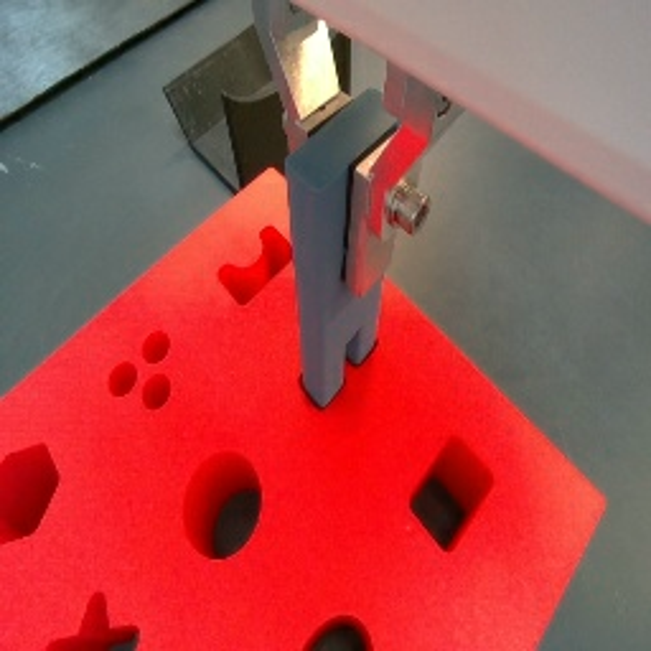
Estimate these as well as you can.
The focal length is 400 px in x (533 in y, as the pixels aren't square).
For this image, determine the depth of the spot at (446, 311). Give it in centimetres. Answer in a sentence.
The depth is 27.1 cm.
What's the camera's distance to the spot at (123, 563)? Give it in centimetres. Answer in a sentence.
That's 16.7 cm.
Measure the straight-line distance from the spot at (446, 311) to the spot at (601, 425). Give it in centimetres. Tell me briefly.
Looks like 10.4 cm.
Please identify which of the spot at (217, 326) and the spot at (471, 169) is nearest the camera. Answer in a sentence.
The spot at (217, 326) is nearer.
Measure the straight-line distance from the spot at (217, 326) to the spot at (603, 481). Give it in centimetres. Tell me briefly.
About 22.5 cm apart.
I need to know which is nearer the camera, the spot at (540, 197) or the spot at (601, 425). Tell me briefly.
The spot at (601, 425), by the look of it.
